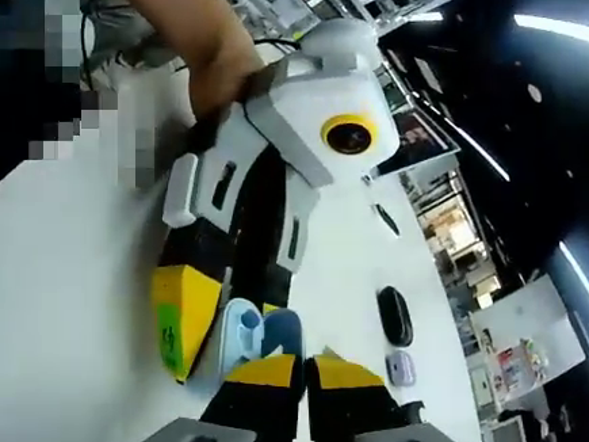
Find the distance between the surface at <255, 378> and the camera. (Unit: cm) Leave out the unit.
8.7
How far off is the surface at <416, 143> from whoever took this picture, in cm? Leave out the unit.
71.1
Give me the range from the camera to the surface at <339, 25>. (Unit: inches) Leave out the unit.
4.7
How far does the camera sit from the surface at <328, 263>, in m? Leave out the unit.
0.309
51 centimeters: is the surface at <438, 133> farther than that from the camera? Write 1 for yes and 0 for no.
1
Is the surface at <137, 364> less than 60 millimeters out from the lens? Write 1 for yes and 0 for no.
0
